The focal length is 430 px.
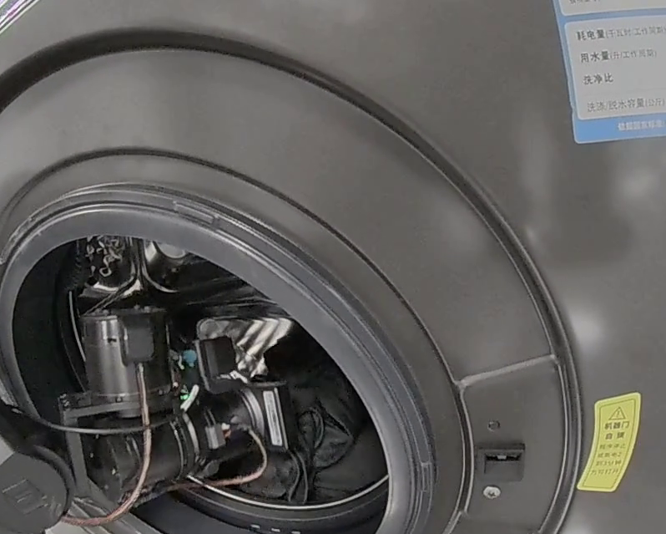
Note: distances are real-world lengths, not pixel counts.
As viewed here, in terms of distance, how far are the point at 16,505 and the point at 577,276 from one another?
0.306m

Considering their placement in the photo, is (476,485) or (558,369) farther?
(476,485)

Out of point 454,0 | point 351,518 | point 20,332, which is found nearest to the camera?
point 454,0

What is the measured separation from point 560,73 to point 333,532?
33.3 cm

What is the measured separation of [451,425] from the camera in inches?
7.41

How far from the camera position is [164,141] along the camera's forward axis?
0.557 ft

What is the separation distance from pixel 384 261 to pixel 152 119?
109mm

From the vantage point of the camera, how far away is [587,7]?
4.43 inches

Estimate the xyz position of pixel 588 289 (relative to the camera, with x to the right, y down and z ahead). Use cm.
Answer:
(9.0, 0.6, 14.4)

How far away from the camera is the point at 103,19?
0.147m

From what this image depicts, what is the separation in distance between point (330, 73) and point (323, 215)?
5.2 cm

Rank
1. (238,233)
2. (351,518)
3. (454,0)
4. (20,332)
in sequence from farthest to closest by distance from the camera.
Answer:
(351,518) > (20,332) > (238,233) > (454,0)

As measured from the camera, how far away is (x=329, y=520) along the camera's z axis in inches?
12.64

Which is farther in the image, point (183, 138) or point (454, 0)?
point (183, 138)

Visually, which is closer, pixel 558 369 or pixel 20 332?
pixel 558 369

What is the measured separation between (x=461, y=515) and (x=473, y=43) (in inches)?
8.38

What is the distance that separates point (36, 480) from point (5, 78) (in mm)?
224

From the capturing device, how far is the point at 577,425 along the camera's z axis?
164 mm

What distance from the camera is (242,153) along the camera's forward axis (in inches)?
6.49

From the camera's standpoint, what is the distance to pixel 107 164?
0.595 ft

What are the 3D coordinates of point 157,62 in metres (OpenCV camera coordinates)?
(-0.065, -0.081, 0.153)

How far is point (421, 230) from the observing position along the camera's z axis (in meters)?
0.158

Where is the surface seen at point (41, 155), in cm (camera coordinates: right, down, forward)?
(-14.3, -6.1, 18.8)
